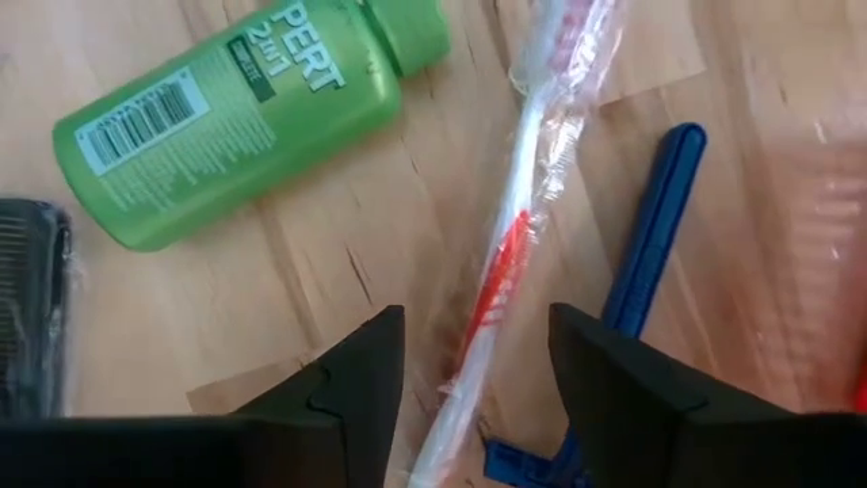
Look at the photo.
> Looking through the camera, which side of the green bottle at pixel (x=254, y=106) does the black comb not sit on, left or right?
right
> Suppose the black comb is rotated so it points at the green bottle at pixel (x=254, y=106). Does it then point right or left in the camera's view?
right
